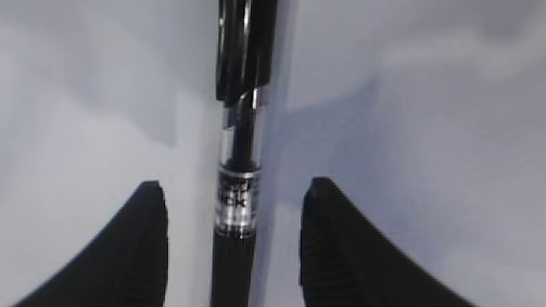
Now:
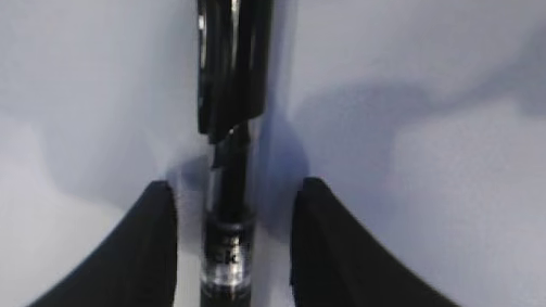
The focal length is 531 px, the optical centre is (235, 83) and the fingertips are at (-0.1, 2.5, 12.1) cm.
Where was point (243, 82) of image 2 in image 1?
[253, 58]
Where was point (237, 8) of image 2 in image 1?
out of view
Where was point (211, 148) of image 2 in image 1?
[225, 111]
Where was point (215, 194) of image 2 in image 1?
[228, 149]
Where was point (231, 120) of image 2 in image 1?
[243, 89]
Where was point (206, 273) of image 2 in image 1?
[219, 215]
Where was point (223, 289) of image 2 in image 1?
[233, 228]
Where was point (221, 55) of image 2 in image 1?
[237, 36]
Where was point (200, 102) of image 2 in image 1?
[218, 75]
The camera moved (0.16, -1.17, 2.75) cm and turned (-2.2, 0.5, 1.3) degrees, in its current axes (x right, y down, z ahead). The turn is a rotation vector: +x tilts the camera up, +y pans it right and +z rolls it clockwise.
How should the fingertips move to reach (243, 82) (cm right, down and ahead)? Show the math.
Match in image 1: (253, 58)
Lens distortion: small
Without the rotation = (253, 58) rotated by (2.2, -0.5, -1.3) degrees = (248, 37)
Shift in y = 37 - 82 = -45 px
Pixels from centre = 37 - 83 = -46 px
Depth = (focal length × move down - pixels from centre × move ahead) / shift = (531 × (-1.17) - (-46) × 2.75) / (-45) = (-621.27 - (-126.5)) / (-45) = -494.77 / (-45) = 11.0 cm
Right of the camera = (x - centre x) × depth / focal length = (243 - 235) × 11.0 / 531 = 0.2 cm
Down from the camera = (y - centre y) × depth / focal length = (82 - 83) × 11.0 / 531 = 0.0 cm
Offset = (right, down, depth) - fingertips = (0.2, 0.0, 11.0) - (-0.1, 2.5, 12.1) = (0.3, -2.5, -1.1) cm
Would the fingertips close on that exact spot? no
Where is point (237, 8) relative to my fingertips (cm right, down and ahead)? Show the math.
Match in image 1: out of view, so can't triangulate
Depth ≈ 10.4 cm
Right of the camera = (x - centre x) × depth / focal length = (237 - 235) × 10.4 / 531 = 0.0 cm
Down from the camera = (y - centre y) × depth / focal length = (8 - 83) × 10.4 / 531 = -1.5 cm
Offset = (right, down, depth) - fingertips = (0.0, -1.5, 10.4) - (-0.1, 2.5, 12.1) = (0.1, -4.0, -1.7) cm
Would the fingertips close on that exact spot? no
